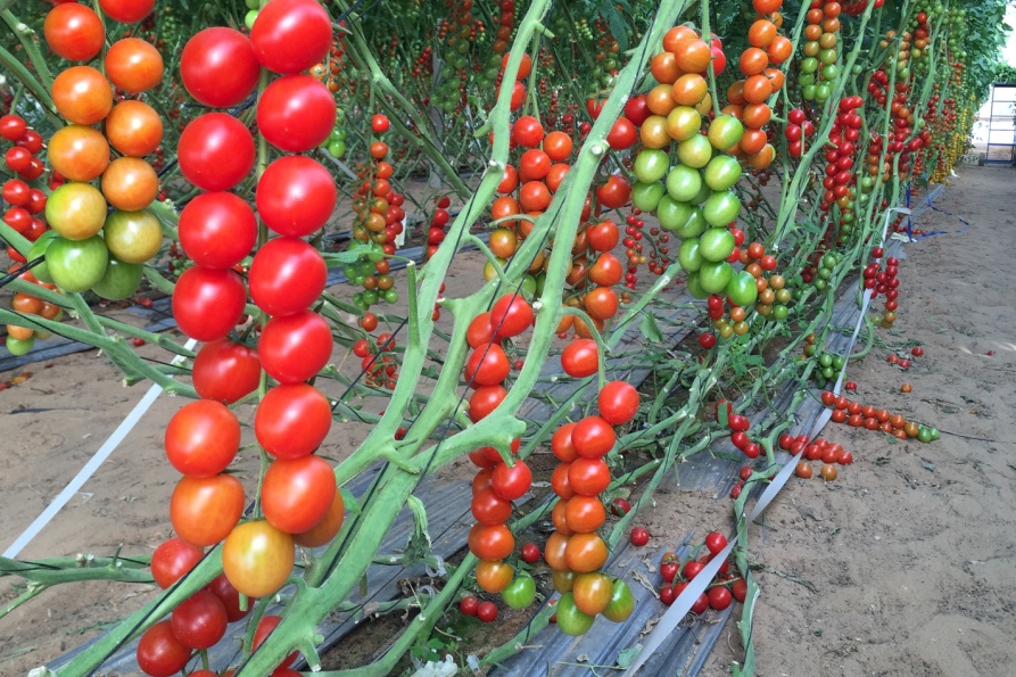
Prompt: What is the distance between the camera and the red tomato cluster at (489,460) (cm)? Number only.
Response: 60.2

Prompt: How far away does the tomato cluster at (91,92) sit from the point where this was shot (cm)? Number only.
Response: 38.0

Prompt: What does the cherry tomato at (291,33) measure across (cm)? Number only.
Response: 2.9

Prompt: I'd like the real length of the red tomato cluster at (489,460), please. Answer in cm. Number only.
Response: 17.4

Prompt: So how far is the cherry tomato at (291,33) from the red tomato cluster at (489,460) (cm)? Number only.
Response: 33.0

